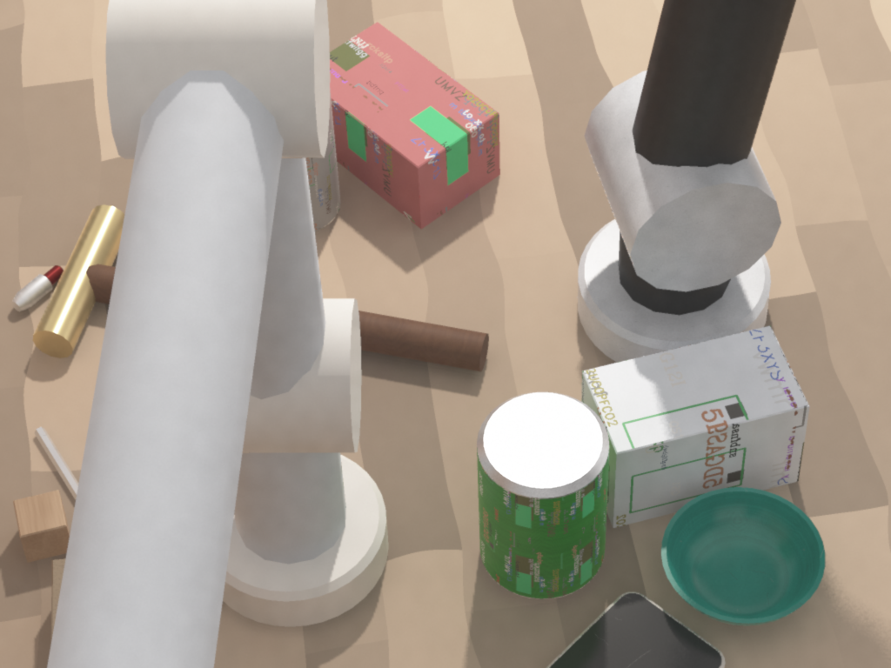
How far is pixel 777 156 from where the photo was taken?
5.199ft

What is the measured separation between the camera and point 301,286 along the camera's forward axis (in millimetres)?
1163

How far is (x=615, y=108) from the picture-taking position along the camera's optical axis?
140.2 centimetres

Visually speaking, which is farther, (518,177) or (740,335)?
(518,177)

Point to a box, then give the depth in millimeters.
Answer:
(409,126), 1529 millimeters

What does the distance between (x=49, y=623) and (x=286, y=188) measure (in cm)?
39.0

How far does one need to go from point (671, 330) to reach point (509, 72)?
11.21 inches

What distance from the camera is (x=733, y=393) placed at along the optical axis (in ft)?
4.468

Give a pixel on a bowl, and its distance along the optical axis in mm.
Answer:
[743, 556], 1376 mm

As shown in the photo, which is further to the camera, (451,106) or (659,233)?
(451,106)

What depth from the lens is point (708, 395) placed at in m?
1.362

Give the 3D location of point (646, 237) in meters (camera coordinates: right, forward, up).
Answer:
(0.117, 1.365, 0.056)

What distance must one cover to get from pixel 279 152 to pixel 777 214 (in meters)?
0.438

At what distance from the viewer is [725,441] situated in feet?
4.456

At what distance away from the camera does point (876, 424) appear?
143.9cm

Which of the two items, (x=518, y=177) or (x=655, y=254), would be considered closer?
(x=655, y=254)

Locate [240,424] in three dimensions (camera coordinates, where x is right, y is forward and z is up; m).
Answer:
(-0.084, 0.959, -0.037)

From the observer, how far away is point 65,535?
1.381m

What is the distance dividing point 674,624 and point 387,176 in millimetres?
379
